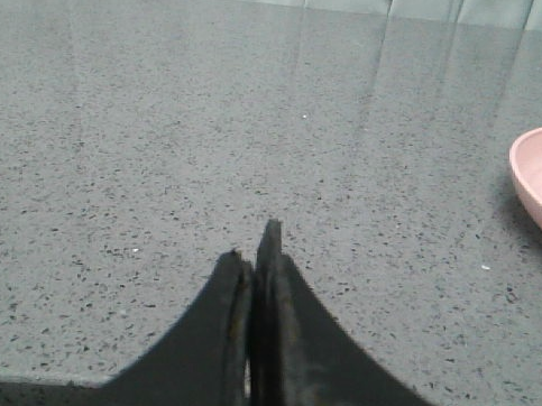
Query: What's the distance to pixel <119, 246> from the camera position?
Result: Roughly 241 millimeters from the viewpoint.
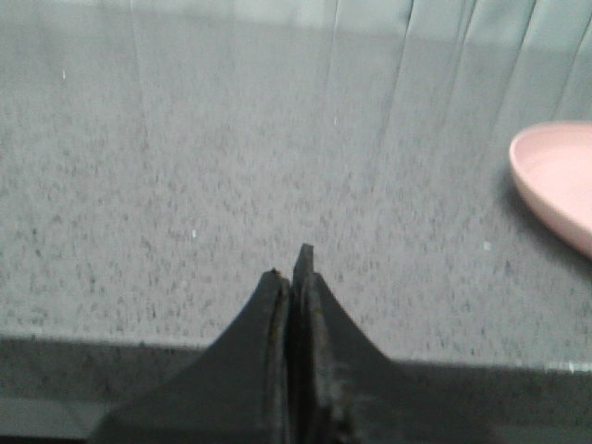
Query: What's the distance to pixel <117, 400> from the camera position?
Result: Roughly 181 millimeters from the viewpoint.
